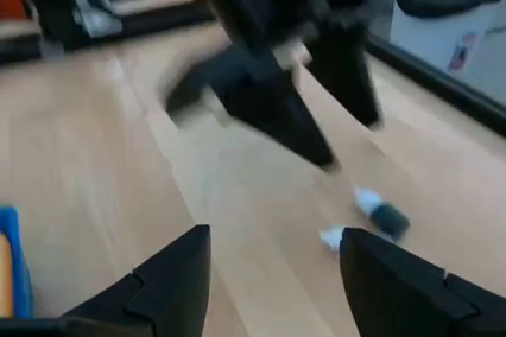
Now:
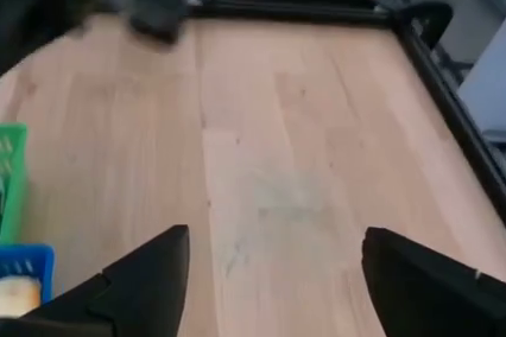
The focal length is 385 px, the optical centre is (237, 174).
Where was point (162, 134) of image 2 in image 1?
[106, 128]
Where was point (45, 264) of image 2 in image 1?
[9, 224]
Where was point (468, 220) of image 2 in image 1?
[406, 106]
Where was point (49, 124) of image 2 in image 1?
out of view
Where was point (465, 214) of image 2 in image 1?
[401, 103]
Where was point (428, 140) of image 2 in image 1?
hidden
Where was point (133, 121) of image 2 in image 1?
[76, 127]
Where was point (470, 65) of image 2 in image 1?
hidden
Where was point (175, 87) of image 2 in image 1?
[108, 93]
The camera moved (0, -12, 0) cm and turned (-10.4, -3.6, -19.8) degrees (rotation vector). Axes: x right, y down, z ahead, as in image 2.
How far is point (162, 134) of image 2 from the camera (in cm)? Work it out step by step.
In image 1: (106, 128)
Lens distortion: small
Corrected for the turn = (106, 128) rotated by (10.4, 3.6, 19.8) degrees = (162, 18)
Shift in y = 18 - 134 = -116 px
Pixels from centre = 18 - 174 = -156 px
Depth = (focal length · move down - pixels from centre · move ahead) / shift = (385 · (-12) - (-156) · 0) / (-116) = (-4620 - 0) / (-116) = -4620 / (-116) = 39.8 cm
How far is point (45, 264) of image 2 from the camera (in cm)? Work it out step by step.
In image 1: (9, 224)
Lens distortion: small
Corrected for the turn = (9, 224) rotated by (10.4, 3.6, 19.8) degrees = (46, 81)
Shift in y = 81 - 264 = -183 px
Pixels from centre = 81 - 174 = -93 px
Depth = (focal length · move down - pixels from centre · move ahead) / shift = (385 · (-12) - (-93) · 0) / (-183) = (-4620 - 0) / (-183) = -4620 / (-183) = 25.2 cm
